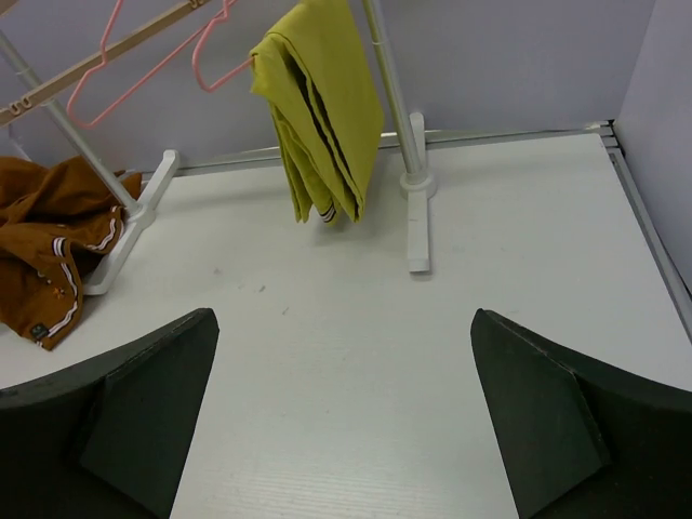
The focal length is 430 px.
how far apart the spot at (458,45) and the spot at (304,138)
Use mm. Answer in JSON.
Answer:
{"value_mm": 350}
Where along the depth axis is the spot at (196,185), counting from the camera? Use mm. Answer in JSON.
Answer:
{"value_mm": 855}
How far is it from the spot at (196,185) over to the spot at (440,313)? Use mm. Answer in JSON.
Answer:
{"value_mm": 563}
From where this photo was taken, how far away is the spot at (440,313)? Use mm. Answer in JSON.
Answer:
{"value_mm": 549}
I'd like the distance from the camera to the spot at (458,45). Use mm. Answer in JSON.
Answer:
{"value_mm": 664}
Estimate how far from the lens the spot at (304,138) is. Use mm. Answer in JSON.
Answer:
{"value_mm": 484}
camera distance: the spot at (461,416) less than the spot at (541,373)? Answer in JSON.
Answer:
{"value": false}
How far is the spot at (148,249) from where the picture was taken? Use mm. Answer in JSON.
Answer:
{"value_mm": 759}
